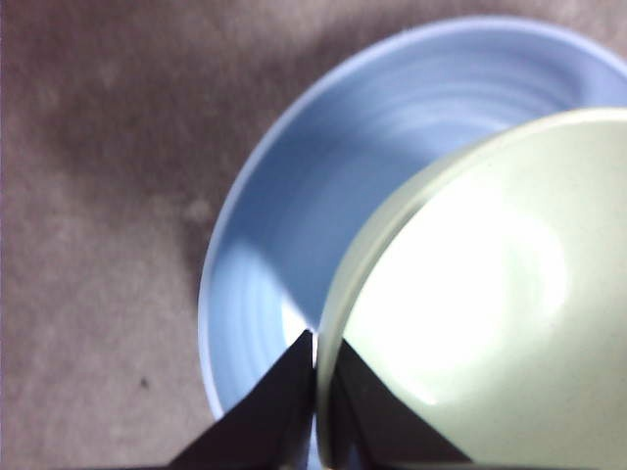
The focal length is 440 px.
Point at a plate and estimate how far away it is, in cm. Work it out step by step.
Pixel: (294, 225)
Edges: (199, 301), (556, 29)
Size in the image = sqrt((556 - 199)^2 + (301 - 29)^2) = 449 px
Actual size: about 15.4 cm
Distance from the camera = focal length * actual size / size in the image = 440 * 15.4 / 449 = 15.1 cm
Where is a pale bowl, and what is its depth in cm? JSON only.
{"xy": [481, 294], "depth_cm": 17.2}
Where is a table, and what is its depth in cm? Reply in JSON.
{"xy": [89, 195], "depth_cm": 15.3}
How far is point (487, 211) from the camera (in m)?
0.159
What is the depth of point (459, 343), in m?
0.170
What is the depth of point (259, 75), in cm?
15.7
